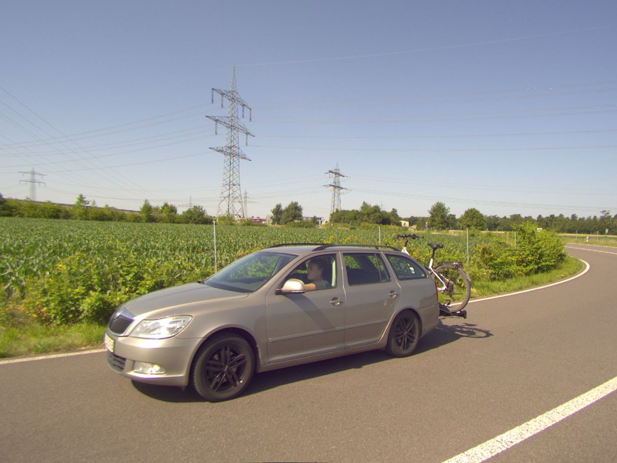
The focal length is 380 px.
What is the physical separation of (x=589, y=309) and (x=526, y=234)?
1132cm

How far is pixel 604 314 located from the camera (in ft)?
26.9

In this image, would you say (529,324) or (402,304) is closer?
(402,304)

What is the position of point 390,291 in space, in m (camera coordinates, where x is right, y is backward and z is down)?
(1.06, -4.94, 0.74)

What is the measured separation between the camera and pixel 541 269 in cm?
1862

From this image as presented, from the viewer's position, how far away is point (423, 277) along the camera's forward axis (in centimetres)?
547

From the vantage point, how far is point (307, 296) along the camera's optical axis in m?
4.16

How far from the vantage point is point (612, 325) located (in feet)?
23.5

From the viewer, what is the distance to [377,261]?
4.95 meters

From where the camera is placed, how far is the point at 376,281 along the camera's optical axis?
4.86m

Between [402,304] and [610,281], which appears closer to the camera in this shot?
[402,304]

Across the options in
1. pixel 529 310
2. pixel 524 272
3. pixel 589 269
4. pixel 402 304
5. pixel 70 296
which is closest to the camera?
pixel 402 304

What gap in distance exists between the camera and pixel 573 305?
9.28m

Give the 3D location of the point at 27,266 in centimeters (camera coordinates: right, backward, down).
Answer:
(-746, -970, 89)

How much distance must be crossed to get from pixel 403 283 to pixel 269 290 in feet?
6.51

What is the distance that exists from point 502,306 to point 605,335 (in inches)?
104

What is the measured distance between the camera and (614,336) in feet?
20.6

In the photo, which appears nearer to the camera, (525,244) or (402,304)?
(402,304)

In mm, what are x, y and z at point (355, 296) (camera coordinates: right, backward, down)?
(554, -4531, 740)

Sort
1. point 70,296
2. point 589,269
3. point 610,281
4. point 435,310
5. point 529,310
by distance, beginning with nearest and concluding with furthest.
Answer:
point 435,310, point 70,296, point 529,310, point 610,281, point 589,269

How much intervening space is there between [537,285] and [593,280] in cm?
336

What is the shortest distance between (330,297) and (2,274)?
968cm

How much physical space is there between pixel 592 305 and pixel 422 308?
261 inches
